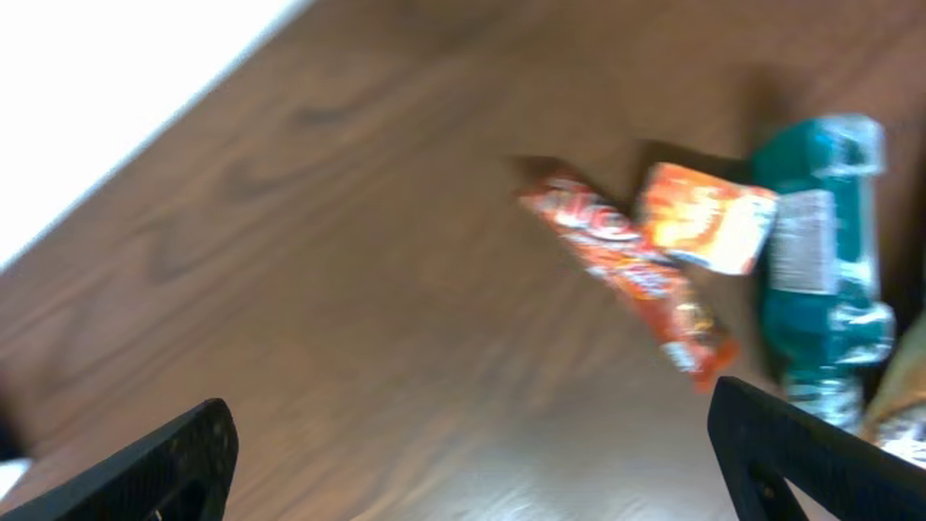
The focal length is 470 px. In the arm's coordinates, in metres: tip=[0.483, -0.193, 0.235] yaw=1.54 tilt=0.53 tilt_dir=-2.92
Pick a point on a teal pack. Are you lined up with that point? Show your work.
Teal pack: at (818, 248)
Where the gripper would land: (510, 336)
Offset right in the picture ≈ 0.172 m
Offset up in the picture ≈ 0.055 m
Picture right, in the arm's axes = (cos(yaw), sin(yaw)) = (cos(1.54), sin(1.54)) = (0.031, 1.000)
Picture up, in the arm's axes = (-sin(yaw), cos(yaw)) = (-1.000, 0.031)
Move = offset right × picture right + offset up × picture up = 0.172 × (0.031, 1.000) + 0.055 × (-1.000, 0.031) = (-0.050, 0.174) m
Target = tip + move = (0.483, -0.193) + (-0.050, 0.174) = (0.433, -0.019) m
Length of the move = √((-0.050)² + 0.174²) = 0.181 m
Lined up (within 0.02 m)? 0.181 ≥ 0.02, so no
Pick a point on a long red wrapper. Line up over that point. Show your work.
Long red wrapper: at (622, 268)
Where the gripper would land: (510, 336)
Offset right in the picture ≈ 0.075 m
Offset up in the picture ≈ 0.046 m
Picture right, in the arm's axes = (cos(yaw), sin(yaw)) = (cos(1.54), sin(1.54)) = (0.031, 1.000)
Picture up, in the arm's axes = (-sin(yaw), cos(yaw)) = (-1.000, 0.031)
Move = offset right × picture right + offset up × picture up = 0.075 × (0.031, 1.000) + 0.046 × (-1.000, 0.031) = (-0.044, 0.076) m
Target = tip + move = (0.483, -0.193) + (-0.044, 0.076) = (0.439, -0.117) m
Length of the move = √((-0.044)² + 0.076²) = 0.088 m
Lined up already (within 0.02 m)? 0.088 ≥ 0.02, so no
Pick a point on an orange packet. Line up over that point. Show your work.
Orange packet: at (706, 217)
Where the gripper would land: (510, 336)
Offset right in the picture ≈ 0.124 m
Offset up in the picture ≈ 0.078 m
Picture right, in the arm's axes = (cos(yaw), sin(yaw)) = (cos(1.54), sin(1.54)) = (0.031, 1.000)
Picture up, in the arm's axes = (-sin(yaw), cos(yaw)) = (-1.000, 0.031)
Move = offset right × picture right + offset up × picture up = 0.124 × (0.031, 1.000) + 0.078 × (-1.000, 0.031) = (-0.074, 0.126) m
Target = tip + move = (0.483, -0.193) + (-0.074, 0.126) = (0.409, -0.067) m
Length of the move = √((-0.074)² + 0.126²) = 0.146 m
Lined up already (within 0.02 m)? 0.146 ≥ 0.02, so no
